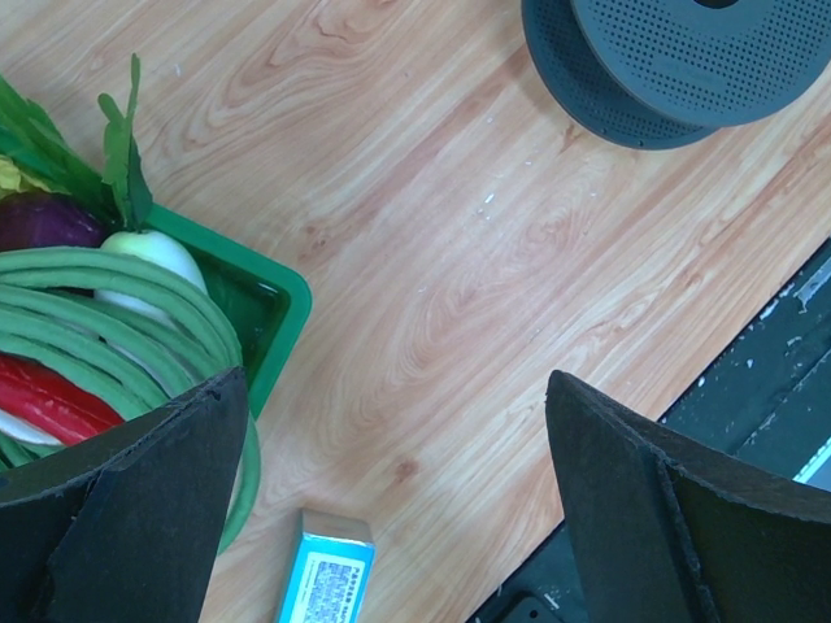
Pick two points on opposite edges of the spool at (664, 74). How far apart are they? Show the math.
True size: about 17.4 cm
Opposite edges: (540, 74), (819, 74)
Size in pixels = 819 - 540 = 279 px
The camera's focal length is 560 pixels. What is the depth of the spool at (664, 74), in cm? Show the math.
Distance = focal length * true size / size in pixels = 560 * 17.4 / 279 = 34.9 cm
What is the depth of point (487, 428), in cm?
40.3
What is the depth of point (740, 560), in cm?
6.5
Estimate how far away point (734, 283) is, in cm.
43.0
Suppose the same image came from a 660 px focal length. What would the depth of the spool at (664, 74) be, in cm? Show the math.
Distance = focal length * true size / size in pixels = 660 * 17.4 / 279 = 41.2 cm
